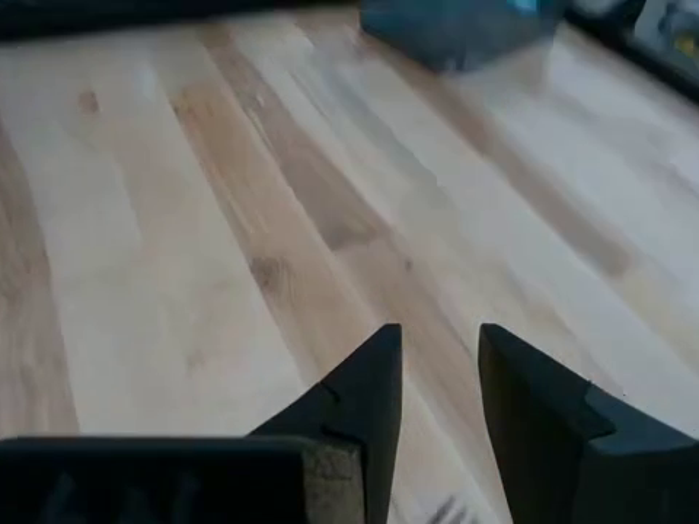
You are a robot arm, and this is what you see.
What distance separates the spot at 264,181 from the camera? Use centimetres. 30.4
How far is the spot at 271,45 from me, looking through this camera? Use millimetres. 417
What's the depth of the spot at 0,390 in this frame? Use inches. 8.3
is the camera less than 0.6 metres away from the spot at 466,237 Yes.
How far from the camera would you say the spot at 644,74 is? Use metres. 0.424
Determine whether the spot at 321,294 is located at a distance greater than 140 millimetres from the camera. Yes.
